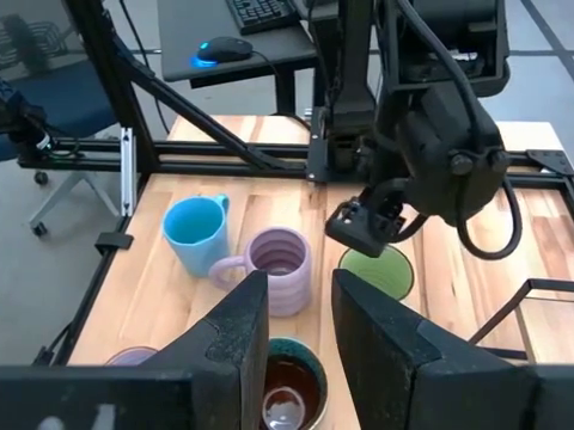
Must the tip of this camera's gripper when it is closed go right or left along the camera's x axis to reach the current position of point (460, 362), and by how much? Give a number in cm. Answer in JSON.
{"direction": "right", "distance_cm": 2.2}

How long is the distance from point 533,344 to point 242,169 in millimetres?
506

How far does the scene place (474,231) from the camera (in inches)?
24.68

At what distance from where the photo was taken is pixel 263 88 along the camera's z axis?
86.56 inches

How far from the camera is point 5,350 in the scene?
4.441 feet

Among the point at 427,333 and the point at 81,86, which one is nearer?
the point at 427,333

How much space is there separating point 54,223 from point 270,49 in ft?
4.56

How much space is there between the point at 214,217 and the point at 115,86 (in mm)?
260

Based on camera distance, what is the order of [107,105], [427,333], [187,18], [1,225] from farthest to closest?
[1,225] > [107,105] > [187,18] > [427,333]

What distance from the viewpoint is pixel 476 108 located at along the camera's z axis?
0.24 m

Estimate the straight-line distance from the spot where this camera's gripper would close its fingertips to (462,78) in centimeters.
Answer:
20.0

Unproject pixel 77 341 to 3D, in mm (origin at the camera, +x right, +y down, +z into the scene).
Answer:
(-293, 176, 521)

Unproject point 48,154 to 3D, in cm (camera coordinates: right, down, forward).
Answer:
(-48.6, -12.3, 76.1)

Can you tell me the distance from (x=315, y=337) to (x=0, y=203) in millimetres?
1962

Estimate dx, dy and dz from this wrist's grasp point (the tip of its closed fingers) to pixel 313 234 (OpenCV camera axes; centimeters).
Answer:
(3.7, 1.3, 51.9)

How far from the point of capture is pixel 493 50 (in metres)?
0.27

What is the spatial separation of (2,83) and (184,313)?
52.2cm

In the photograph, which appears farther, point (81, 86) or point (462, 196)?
point (81, 86)

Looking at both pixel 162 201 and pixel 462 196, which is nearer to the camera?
pixel 462 196

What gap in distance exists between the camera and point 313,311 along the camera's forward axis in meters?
0.54

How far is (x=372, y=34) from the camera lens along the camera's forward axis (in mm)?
519

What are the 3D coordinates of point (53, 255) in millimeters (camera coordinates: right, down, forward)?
(-1016, 174, 1623)

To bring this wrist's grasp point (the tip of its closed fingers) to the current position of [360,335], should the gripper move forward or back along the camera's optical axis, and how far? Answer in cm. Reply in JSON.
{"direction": "back", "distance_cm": 2.7}

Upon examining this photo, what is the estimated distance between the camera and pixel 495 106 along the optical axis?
221.6 cm

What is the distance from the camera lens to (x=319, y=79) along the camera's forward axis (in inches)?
38.62

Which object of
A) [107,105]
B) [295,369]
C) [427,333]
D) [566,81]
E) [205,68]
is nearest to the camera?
[427,333]

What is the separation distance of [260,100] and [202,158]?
1472 millimetres
